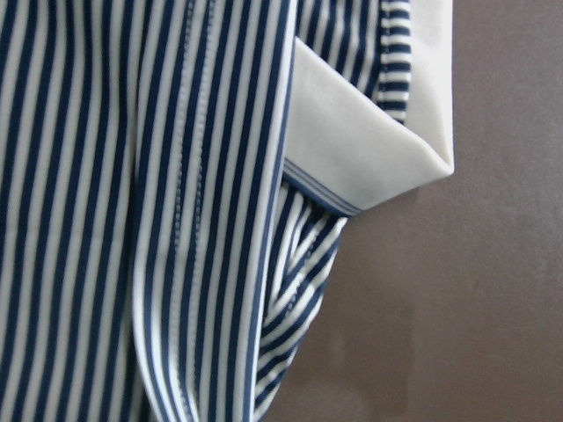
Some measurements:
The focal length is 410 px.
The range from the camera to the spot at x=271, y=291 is 13.9 cm.
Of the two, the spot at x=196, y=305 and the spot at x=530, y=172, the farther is the spot at x=530, y=172.
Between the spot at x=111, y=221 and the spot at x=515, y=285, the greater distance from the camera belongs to the spot at x=515, y=285.
